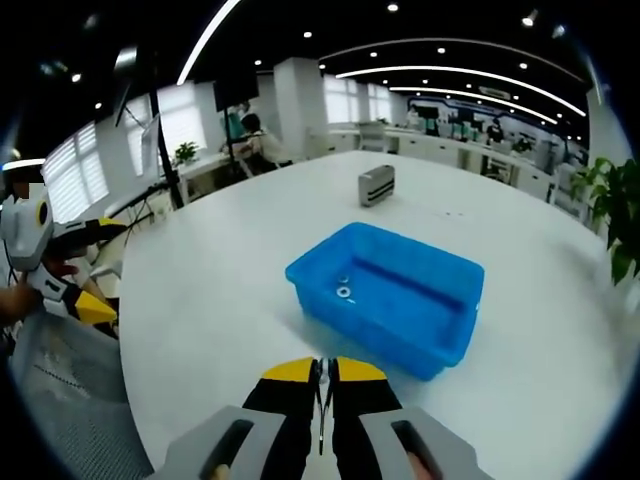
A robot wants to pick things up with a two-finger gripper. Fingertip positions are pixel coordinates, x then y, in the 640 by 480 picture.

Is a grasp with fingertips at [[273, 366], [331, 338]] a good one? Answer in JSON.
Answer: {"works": false, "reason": "misses"}

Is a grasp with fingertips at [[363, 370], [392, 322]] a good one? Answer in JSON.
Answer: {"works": true}

